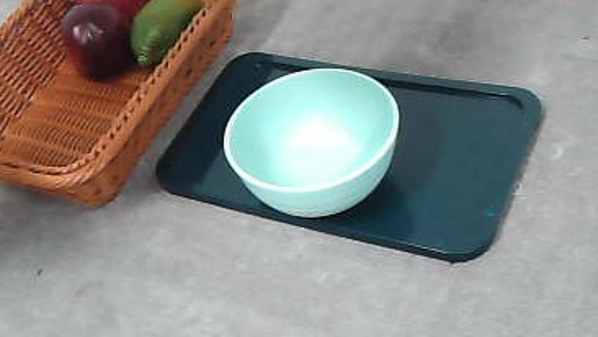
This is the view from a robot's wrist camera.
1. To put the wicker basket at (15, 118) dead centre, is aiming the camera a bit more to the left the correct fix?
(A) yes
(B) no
(A) yes
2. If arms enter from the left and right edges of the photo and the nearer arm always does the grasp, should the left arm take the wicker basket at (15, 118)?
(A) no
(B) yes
(B) yes
